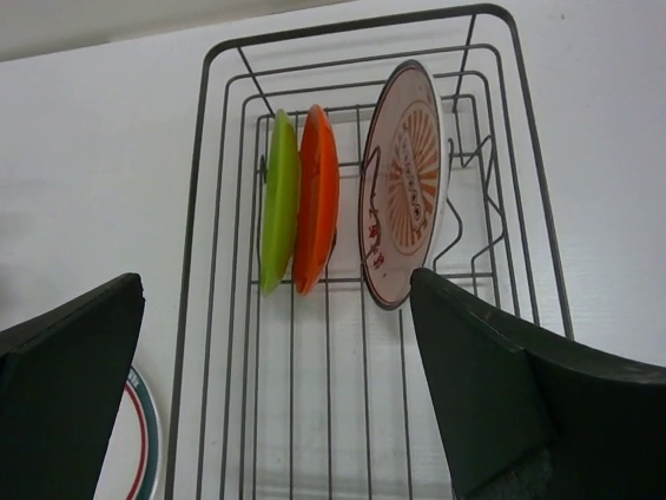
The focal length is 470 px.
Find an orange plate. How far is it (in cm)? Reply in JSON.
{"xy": [320, 169], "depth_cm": 30.5}
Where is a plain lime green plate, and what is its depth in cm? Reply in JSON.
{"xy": [283, 172], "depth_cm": 31.2}
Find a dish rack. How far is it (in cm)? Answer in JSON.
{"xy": [302, 400], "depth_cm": 39.6}
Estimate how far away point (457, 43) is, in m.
0.475
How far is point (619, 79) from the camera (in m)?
0.425
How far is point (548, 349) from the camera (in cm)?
8.1
